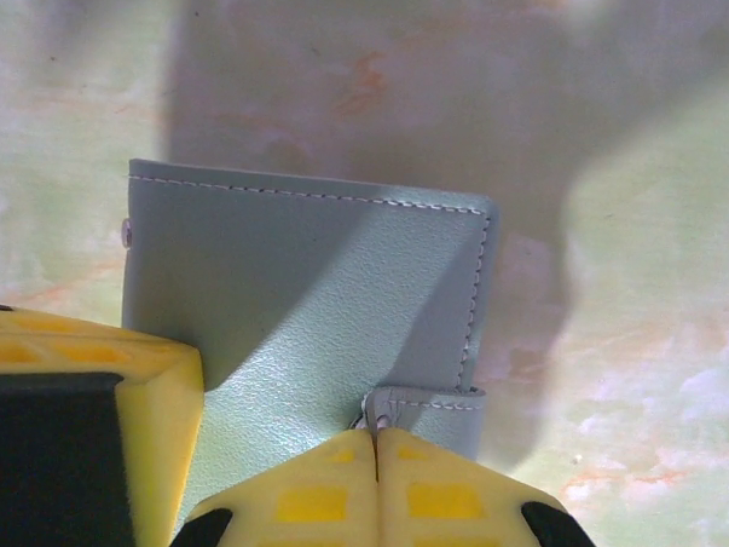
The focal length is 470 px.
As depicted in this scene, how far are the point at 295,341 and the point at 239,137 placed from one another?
0.156 ft

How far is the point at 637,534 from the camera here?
131 millimetres

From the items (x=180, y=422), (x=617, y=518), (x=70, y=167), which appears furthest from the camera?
(x=617, y=518)

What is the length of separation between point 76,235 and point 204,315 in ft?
0.123

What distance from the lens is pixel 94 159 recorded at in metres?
0.106

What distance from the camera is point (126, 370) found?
0.232 ft

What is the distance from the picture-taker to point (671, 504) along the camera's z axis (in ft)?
0.425

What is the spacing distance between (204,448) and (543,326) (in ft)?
0.286

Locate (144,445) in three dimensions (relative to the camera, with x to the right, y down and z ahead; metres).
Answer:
(-0.032, 0.025, 0.067)

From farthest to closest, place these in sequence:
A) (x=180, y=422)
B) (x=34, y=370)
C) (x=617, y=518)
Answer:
(x=617, y=518) → (x=180, y=422) → (x=34, y=370)

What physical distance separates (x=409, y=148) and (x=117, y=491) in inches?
3.35

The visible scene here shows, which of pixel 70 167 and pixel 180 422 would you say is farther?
pixel 70 167

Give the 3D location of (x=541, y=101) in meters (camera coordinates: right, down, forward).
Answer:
(0.040, -0.039, 0.106)

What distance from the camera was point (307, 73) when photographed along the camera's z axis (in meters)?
0.104

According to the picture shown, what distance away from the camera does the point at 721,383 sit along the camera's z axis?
122mm

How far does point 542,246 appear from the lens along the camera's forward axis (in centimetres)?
11.3

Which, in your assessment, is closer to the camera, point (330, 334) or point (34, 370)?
point (34, 370)

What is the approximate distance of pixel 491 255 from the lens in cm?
10.4

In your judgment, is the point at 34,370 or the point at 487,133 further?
the point at 487,133

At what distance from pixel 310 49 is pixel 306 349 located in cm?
6.6

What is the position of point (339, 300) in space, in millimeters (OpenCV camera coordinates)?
(-6, 6, 103)

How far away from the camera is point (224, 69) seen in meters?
0.103
